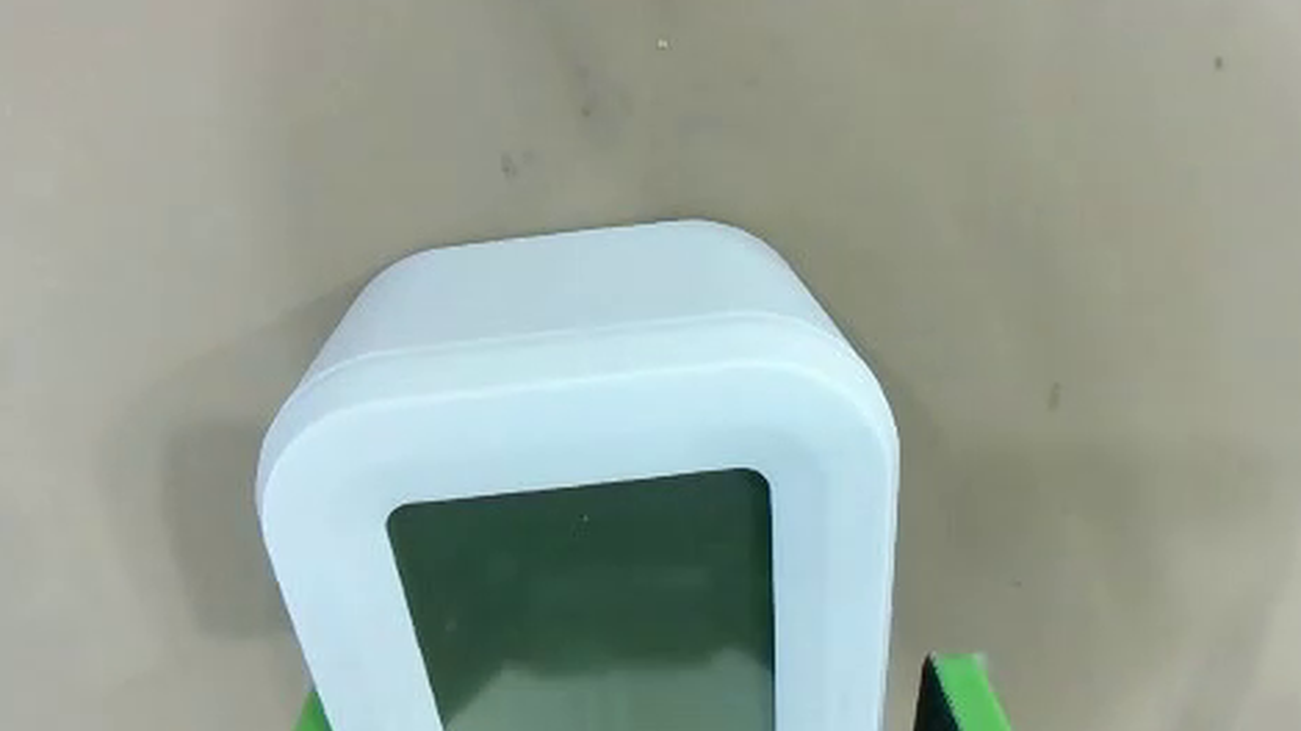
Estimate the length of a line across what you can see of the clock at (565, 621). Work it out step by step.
Actual span ≈ 6.7 cm
Edge pixels: (297, 628), (887, 613)
Span in pixels = √((887 - 297)² + (628 - 613)²) = 590 px
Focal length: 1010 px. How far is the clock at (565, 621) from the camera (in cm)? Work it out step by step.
Distance from the camera = focal length × actual span / span in pixels = 1010 × 6.7 / 590 = 11.5 cm
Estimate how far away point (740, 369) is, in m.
0.097
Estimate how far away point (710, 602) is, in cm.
11.0
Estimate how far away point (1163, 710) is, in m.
0.194
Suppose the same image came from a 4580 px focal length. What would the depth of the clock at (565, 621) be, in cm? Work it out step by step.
Distance from the camera = focal length × actual span / span in pixels = 4580 × 6.7 / 590 = 52.0 cm
